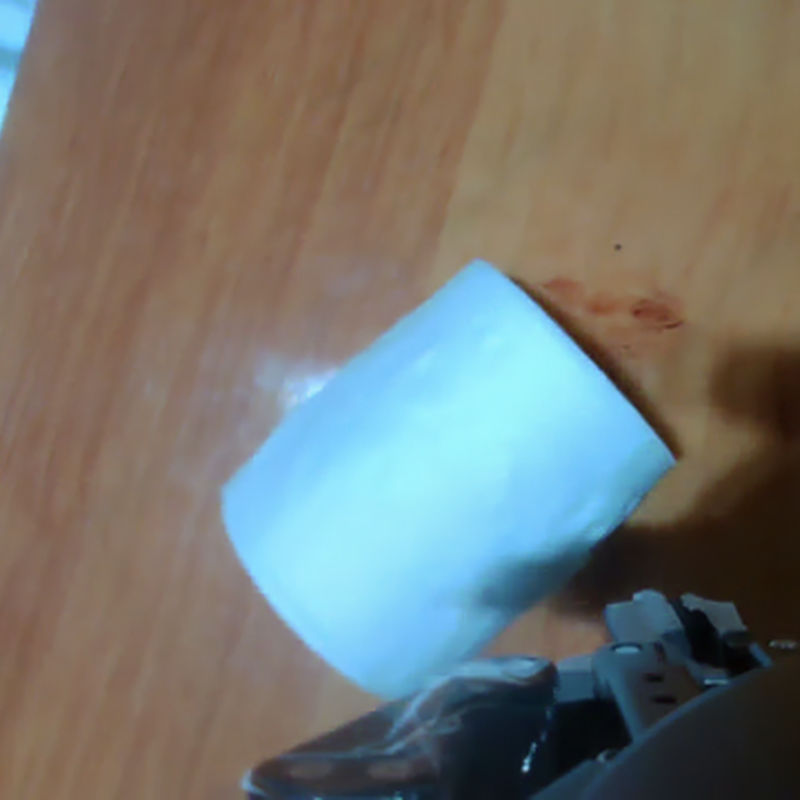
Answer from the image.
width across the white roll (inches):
4.3
